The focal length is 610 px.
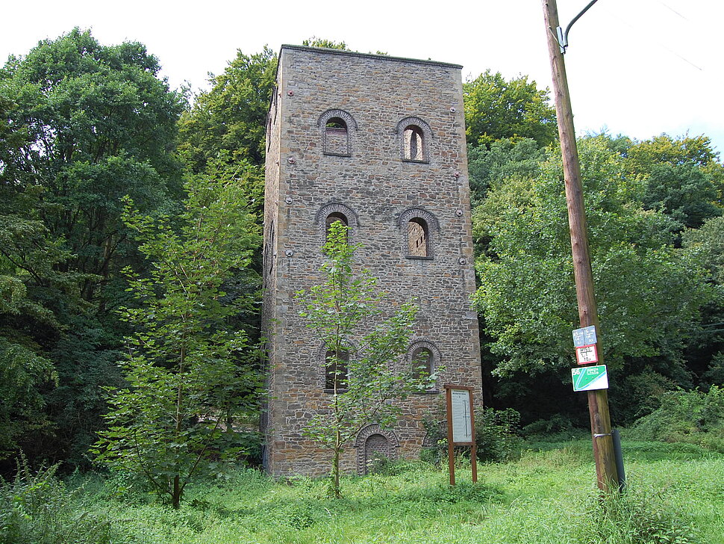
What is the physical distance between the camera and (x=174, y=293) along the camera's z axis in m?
11.4

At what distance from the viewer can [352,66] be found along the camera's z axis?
1998 cm

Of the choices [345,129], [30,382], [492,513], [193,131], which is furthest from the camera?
[193,131]

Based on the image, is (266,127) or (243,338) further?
(266,127)

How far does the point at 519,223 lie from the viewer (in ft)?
58.3

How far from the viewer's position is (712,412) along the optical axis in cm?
1769

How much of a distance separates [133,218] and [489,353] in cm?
1540

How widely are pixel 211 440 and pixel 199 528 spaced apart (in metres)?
2.12

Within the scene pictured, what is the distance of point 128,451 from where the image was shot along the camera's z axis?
34.1ft

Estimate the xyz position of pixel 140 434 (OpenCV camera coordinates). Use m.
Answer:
(-3.84, 2.82, 10.61)

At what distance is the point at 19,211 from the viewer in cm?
1571

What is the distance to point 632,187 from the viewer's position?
19.7 metres

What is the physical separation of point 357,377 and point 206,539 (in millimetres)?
4277

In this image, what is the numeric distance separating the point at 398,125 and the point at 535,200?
505 centimetres

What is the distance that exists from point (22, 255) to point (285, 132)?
8101 millimetres

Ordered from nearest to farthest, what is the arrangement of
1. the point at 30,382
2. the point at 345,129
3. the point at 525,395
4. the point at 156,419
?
1. the point at 156,419
2. the point at 30,382
3. the point at 345,129
4. the point at 525,395

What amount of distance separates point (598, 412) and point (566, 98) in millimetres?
4229

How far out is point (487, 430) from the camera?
16.0 meters

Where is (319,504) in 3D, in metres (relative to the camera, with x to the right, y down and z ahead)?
(-0.71, 3.93, 10.33)

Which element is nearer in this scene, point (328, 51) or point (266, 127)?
point (328, 51)

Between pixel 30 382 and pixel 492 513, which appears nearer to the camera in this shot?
pixel 492 513

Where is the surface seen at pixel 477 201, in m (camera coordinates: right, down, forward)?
(5.29, -3.24, 28.06)

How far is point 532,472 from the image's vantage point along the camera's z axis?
12664mm
